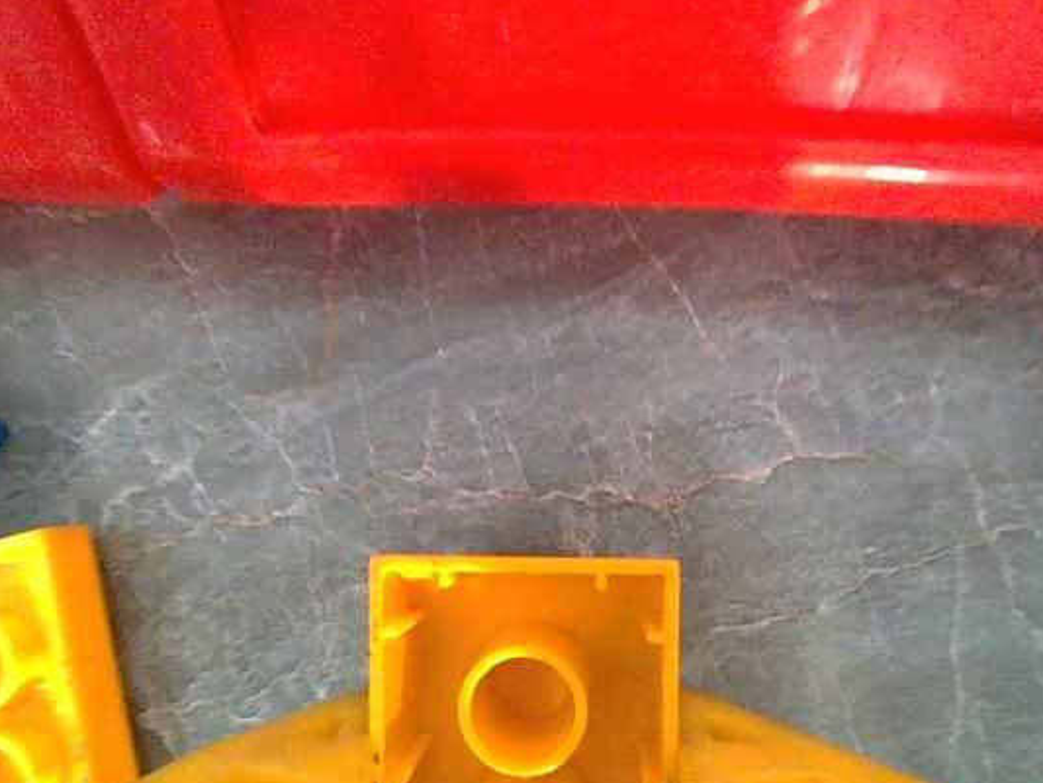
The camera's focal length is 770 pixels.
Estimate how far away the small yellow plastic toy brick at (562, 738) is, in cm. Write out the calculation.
Real size ~ 3.1 cm
Opposite edges: (370, 738), (676, 738)
Size in the image = 676 - 370 = 306 px
Depth = focal length * real size / size in the image = 770 * 3.1 / 306 = 7.8 cm
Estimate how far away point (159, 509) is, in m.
0.115
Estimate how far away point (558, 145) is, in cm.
7.7
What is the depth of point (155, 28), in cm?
7.2
